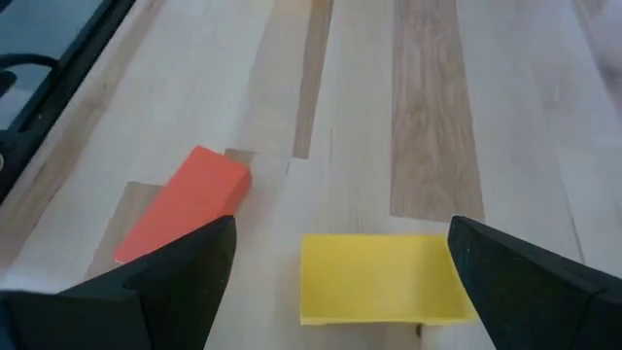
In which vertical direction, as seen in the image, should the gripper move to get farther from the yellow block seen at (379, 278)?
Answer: up
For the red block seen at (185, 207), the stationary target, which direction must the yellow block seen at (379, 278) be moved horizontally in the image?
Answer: left
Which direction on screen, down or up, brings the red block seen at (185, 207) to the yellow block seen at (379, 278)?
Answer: down
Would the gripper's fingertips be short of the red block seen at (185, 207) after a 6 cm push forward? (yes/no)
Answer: No.
